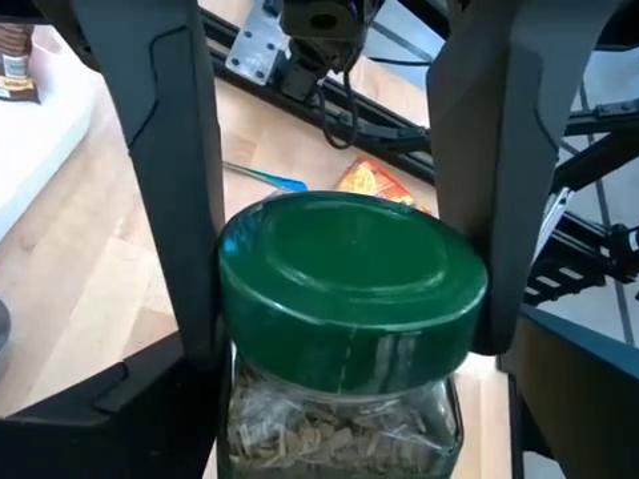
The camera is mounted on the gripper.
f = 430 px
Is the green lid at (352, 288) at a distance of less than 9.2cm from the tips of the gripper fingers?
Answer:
Yes
